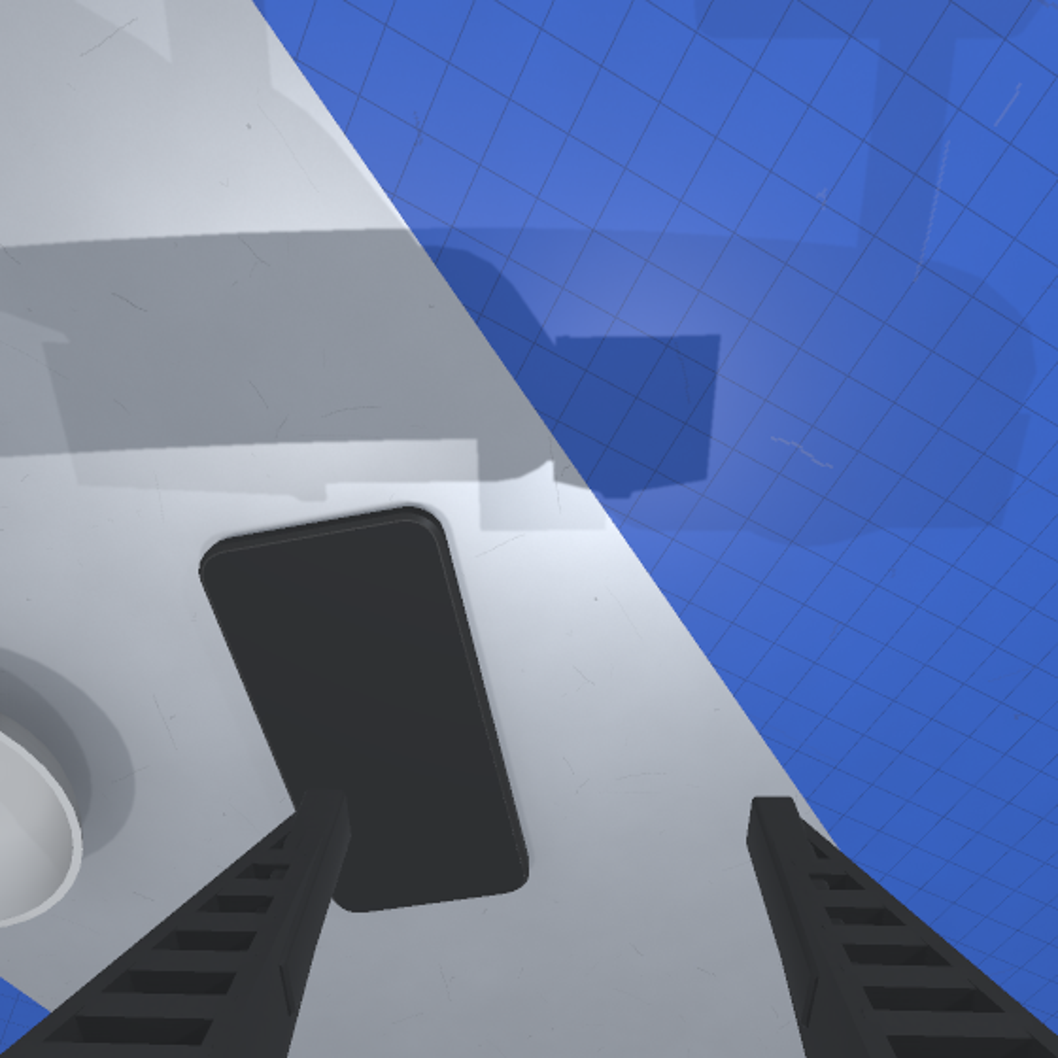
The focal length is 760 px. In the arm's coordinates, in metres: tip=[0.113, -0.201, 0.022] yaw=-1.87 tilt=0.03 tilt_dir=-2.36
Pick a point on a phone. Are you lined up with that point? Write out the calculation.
Phone: pixel (375, 699)
Spot straight below the gripper: (540, 546)
Gap right in the image ~ -0.053 m
Gap up in the image ~ -0.052 m
Image right, in the arm's axes = (cos(yaw), sin(yaw)) = (cos(-1.87), sin(-1.87)) = (-0.295, -0.956)
Image up, in the arm's axes = (-sin(yaw), cos(yaw)) = (0.956, -0.295)
Move = gap right * image right + gap up * image up = -0.053 * (-0.295, -0.956) + (-0.052) * (0.956, -0.295) = (-0.034, 0.066) m
New position = tip + move = (0.113, -0.201) + (-0.034, 0.066) = (0.079, -0.135) m
Distance to move = sqrt((-0.034)**2 + 0.066**2) = 0.074 m
Lined up (within 0.02 m)? 0.074 >= 0.02, so no
